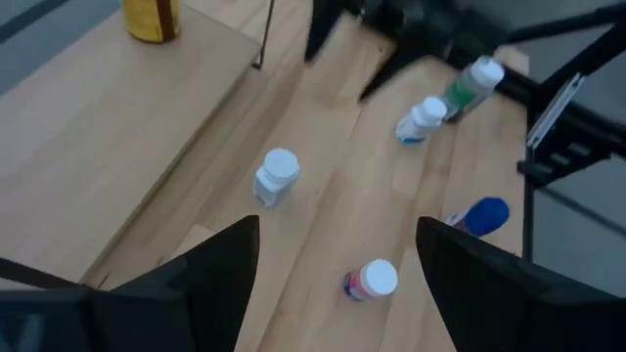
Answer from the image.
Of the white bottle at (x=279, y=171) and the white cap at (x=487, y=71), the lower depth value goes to the white bottle.
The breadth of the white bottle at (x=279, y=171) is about 44mm.
